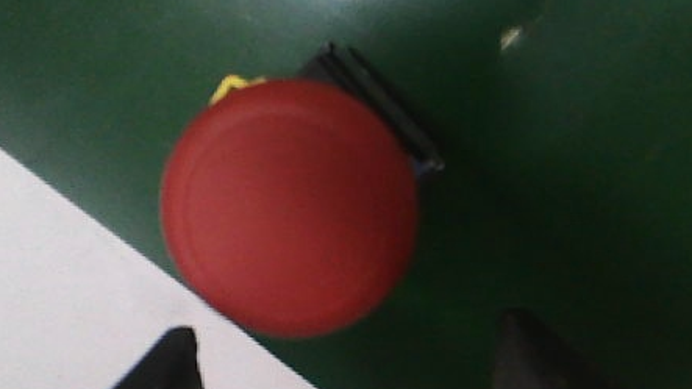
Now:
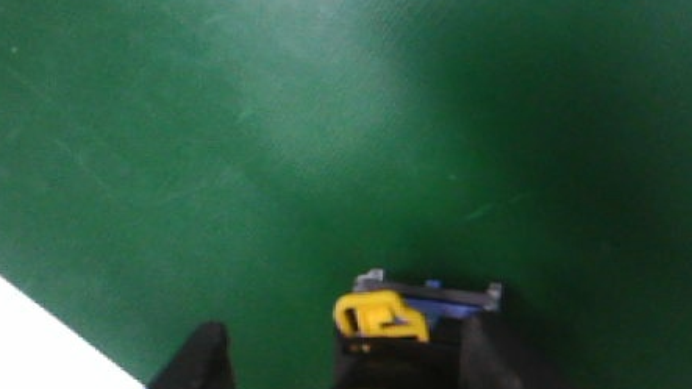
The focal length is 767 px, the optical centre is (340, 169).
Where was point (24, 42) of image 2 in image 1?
hidden
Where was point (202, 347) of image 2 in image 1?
on the gripper
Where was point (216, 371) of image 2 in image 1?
on the gripper
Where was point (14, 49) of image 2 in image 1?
hidden
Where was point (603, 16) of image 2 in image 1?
out of view
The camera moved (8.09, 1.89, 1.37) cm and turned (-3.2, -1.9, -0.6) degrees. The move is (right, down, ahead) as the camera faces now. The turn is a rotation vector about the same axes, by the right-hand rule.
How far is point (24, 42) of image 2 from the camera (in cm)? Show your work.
Match in image 1: hidden, so can't triangulate
Depth: about 17.2 cm
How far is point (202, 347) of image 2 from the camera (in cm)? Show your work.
Match in image 1: it moves with the camera, so can't triangulate
Depth: about 10.3 cm
